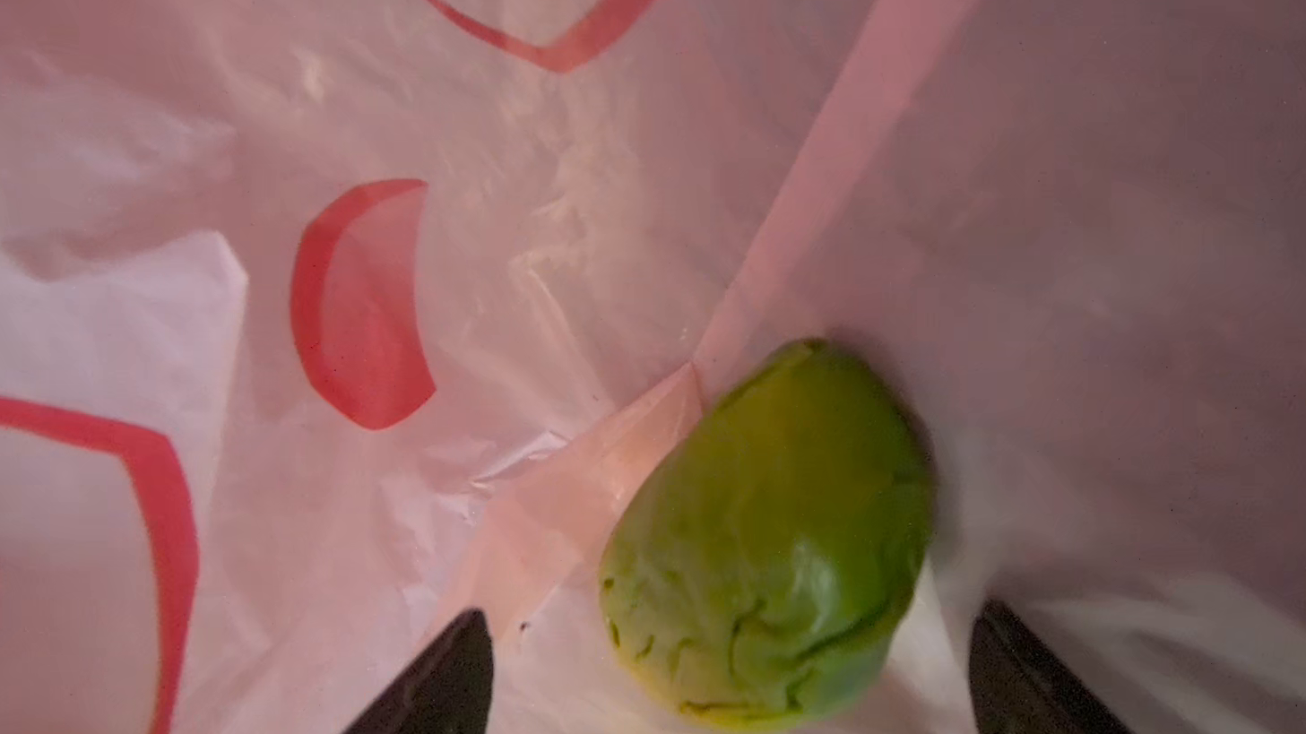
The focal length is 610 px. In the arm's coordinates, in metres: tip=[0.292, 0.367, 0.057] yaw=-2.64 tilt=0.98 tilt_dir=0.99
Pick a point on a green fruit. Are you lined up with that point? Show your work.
Green fruit: pixel (767, 558)
Where the gripper would land, going straight down: (721, 637)
Offset right in the image ~ 0.000 m
Offset up in the image ~ 0.023 m
Image right, in the arm's axes = (cos(yaw), sin(yaw)) = (cos(-2.64), sin(-2.64)) = (-0.877, -0.481)
Image up, in the arm's axes = (-sin(yaw), cos(yaw)) = (0.481, -0.877)
Move = offset right * image right + offset up * image up = 0.000 * (-0.877, -0.481) + 0.023 * (0.481, -0.877) = (0.011, -0.020) m
Target = tip + move = (0.292, 0.367) + (0.011, -0.020) = (0.303, 0.347) m
Distance to move = sqrt(0.011**2 + (-0.020)**2) = 0.023 m
Lined up (within 0.02 m)? 0.023 >= 0.02, so no
